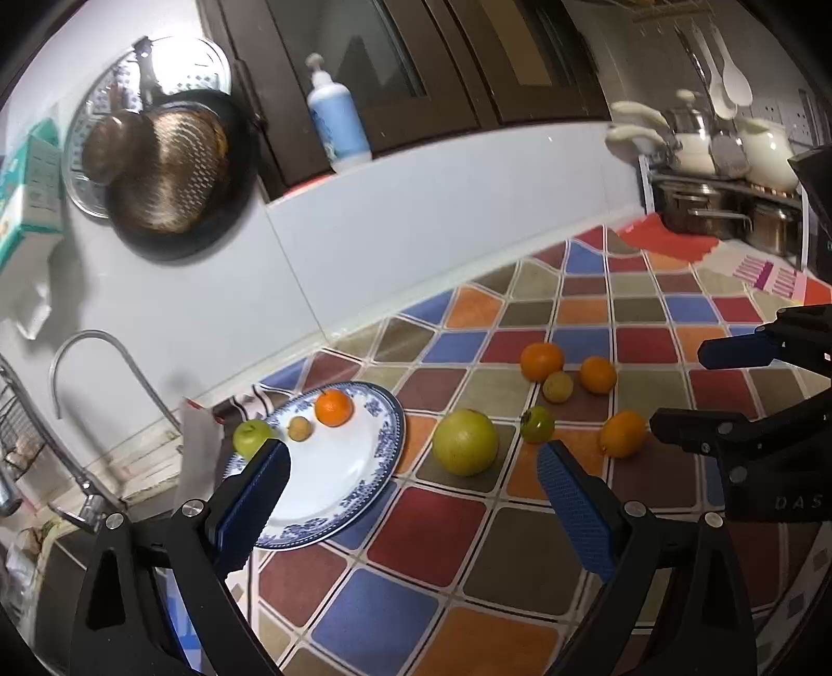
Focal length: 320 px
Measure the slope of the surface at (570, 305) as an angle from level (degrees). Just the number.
0

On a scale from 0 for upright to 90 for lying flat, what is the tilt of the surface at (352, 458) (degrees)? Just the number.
84

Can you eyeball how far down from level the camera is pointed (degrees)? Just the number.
27

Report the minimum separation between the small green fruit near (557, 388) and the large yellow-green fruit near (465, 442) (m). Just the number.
0.06

